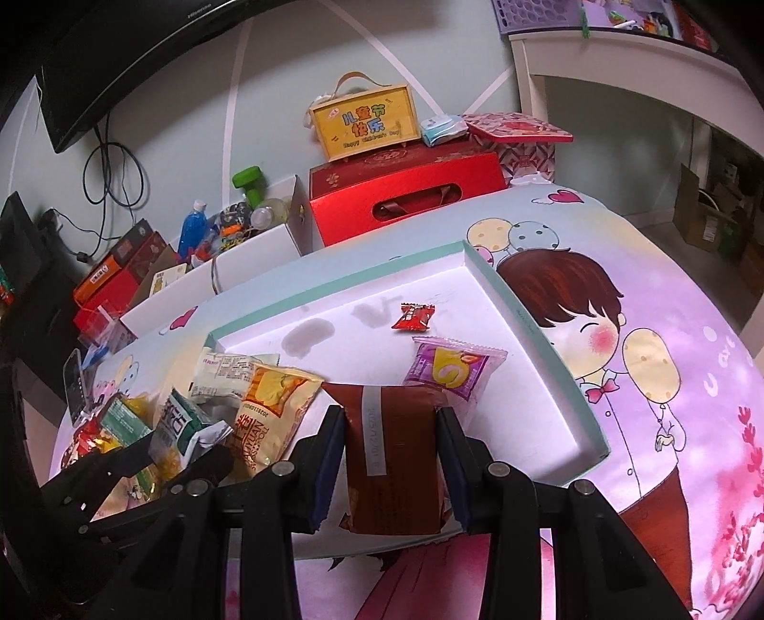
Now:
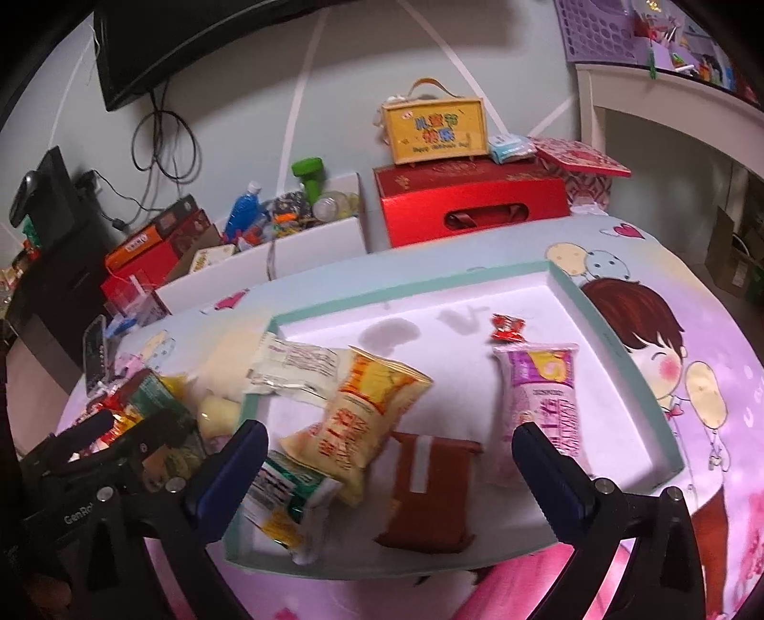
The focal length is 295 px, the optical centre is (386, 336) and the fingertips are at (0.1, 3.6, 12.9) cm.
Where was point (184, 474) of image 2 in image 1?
[150, 483]
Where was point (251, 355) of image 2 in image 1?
[194, 369]
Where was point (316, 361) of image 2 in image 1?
[241, 369]
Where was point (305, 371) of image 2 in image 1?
[232, 379]
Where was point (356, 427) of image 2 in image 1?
[255, 429]
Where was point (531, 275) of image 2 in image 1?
[447, 258]
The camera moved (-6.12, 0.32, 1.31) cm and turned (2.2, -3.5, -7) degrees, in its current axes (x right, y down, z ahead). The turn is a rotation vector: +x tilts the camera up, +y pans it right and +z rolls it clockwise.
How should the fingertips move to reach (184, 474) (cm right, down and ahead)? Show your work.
Match in image 1: (150, 483)
Lens distortion: too large to triangulate
Depth ≈ 18.1 cm
Right of the camera ≈ -16.7 cm
Down from the camera ≈ 11.4 cm
From the fingertips = (right, down, depth) - fingertips = (-16.7, 11.4, 18.1) - (0.1, 3.6, 12.9) = (-16.8, 7.8, 5.2) cm
Between the fingers? no
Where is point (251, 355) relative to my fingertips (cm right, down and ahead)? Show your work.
Match in image 1: (194, 369)
Lens distortion: too large to triangulate
Depth ≈ 29.5 cm
Right of the camera ≈ -14.6 cm
Down from the camera ≈ 2.0 cm
From the fingertips = (right, down, depth) - fingertips = (-14.6, 2.0, 29.5) - (0.1, 3.6, 12.9) = (-14.7, -1.6, 16.6) cm
Between the fingers? no
